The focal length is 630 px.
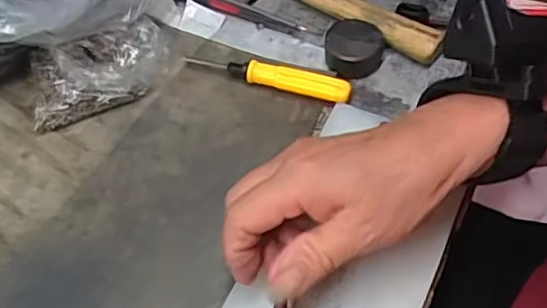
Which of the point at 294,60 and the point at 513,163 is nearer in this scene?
the point at 513,163

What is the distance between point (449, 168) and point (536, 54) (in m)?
0.06

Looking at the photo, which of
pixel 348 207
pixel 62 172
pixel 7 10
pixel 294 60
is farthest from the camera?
pixel 294 60

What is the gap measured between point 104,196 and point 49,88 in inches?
3.30

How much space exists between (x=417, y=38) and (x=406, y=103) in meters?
0.05

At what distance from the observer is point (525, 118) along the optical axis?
297 millimetres

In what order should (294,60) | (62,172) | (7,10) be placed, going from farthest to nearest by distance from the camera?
(294,60), (62,172), (7,10)

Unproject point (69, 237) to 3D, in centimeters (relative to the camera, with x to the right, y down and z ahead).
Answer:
(-12.0, 4.9, 36.9)

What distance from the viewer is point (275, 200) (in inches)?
11.31

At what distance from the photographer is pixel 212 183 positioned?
15.05 inches

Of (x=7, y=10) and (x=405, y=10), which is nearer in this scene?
(x=7, y=10)

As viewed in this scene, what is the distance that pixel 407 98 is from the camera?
417 mm

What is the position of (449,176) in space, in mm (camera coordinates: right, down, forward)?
(80, 10, 288)

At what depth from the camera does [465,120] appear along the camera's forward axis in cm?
29.7

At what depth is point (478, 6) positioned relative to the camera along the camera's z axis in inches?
10.90

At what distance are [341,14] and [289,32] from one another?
4.0 cm

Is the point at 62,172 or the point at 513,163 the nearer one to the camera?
the point at 513,163

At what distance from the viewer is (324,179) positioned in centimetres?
28.2

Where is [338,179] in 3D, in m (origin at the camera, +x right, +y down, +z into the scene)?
(0.029, 0.011, 0.281)

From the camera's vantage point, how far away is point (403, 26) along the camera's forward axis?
429 millimetres

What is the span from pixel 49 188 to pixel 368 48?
0.22 metres

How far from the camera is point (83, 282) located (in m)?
0.35

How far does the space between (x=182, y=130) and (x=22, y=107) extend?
0.12 meters
